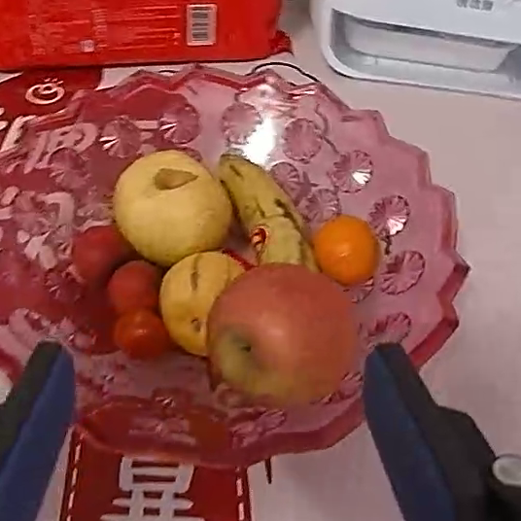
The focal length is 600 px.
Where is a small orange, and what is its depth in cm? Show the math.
Location: (342, 247)
Endpoints: (335, 216), (359, 284)
Apparent size = sqrt((359 - 335)**2 + (284 - 216)**2) = 72 px
Real size ~ 3.9 cm
Distance = focal length * real size / apparent size = 600 * 3.9 / 72 = 32.5 cm
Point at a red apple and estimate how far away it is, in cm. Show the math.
Location: (283, 326)
Endpoints: (210, 334), (357, 334)
Apparent size = 357 - 210 = 147 px
Real size ~ 6.6 cm
Distance = focal length * real size / apparent size = 600 * 6.6 / 147 = 26.9 cm
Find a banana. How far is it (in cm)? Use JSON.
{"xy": [266, 211], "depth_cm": 34.4}
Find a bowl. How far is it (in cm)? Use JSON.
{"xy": [331, 155], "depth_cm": 38.4}
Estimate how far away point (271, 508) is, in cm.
26.5
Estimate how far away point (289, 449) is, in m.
0.224
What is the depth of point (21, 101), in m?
0.491
